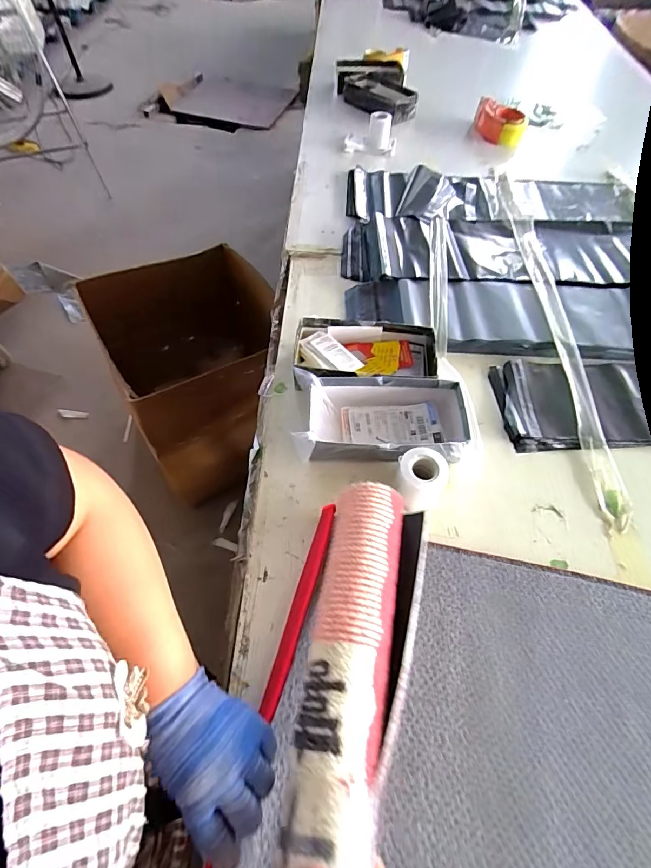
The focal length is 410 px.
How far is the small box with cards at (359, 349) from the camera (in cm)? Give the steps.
Edges: (296, 345), (435, 355)
Actual size ~ 22.1 cm
Size in pixels = sqrt((435 - 296)**2 + (355 - 345)**2) = 139 px
Depth = focal length * actual size / size in pixels = 410 * 22.1 / 139 = 65.2 cm
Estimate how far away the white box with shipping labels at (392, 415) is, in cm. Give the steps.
Edges: (292, 436), (471, 439)
Actual size ~ 25.5 cm
Size in pixels = sqrt((471 - 292)**2 + (439 - 436)**2) = 179 px
Depth = focal length * actual size / size in pixels = 410 * 25.5 / 179 = 58.4 cm
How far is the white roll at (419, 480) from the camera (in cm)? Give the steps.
Edges: (422, 447), (422, 511)
Actual size ~ 8.3 cm
Size in pixels = 511 - 447 = 64 px
Depth = focal length * actual size / size in pixels = 410 * 8.3 / 64 = 53.2 cm
